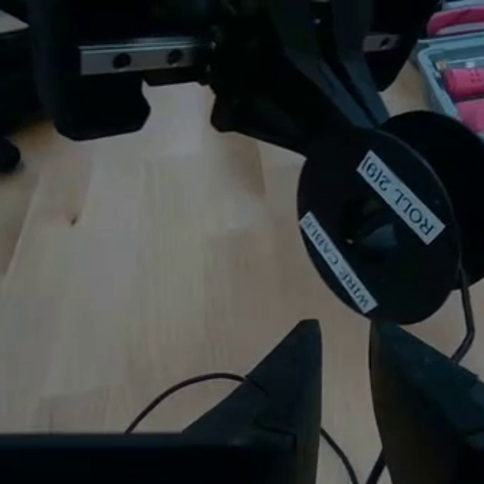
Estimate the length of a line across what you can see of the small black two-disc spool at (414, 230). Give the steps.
Real span: about 5.7 cm
Endpoints: (367, 129), (445, 298)
Apparent span = sqrt((445 - 367)^2 + (298 - 129)^2) = 186 px
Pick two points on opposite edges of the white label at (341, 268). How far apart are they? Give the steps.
Real span: about 4.2 cm
Endpoints: (304, 218), (371, 309)
Apparent span = sqrt((371 - 304)^2 + (309 - 218)^2) = 113 px
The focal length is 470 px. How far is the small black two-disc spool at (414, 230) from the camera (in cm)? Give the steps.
Depth = focal length * real span / apparent span = 470 * 5.7 / 186 = 14.4 cm
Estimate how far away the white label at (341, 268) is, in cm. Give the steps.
Depth = focal length * real span / apparent span = 470 * 4.2 / 113 = 17.5 cm
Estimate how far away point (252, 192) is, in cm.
31.7
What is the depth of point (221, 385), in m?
0.23
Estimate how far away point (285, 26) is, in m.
0.17
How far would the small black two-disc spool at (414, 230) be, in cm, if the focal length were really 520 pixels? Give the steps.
Depth = focal length * real span / apparent span = 520 * 5.7 / 186 = 15.9 cm
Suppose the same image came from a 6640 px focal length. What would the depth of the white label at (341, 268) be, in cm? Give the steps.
Depth = focal length * real span / apparent span = 6640 * 4.2 / 113 = 246.8 cm
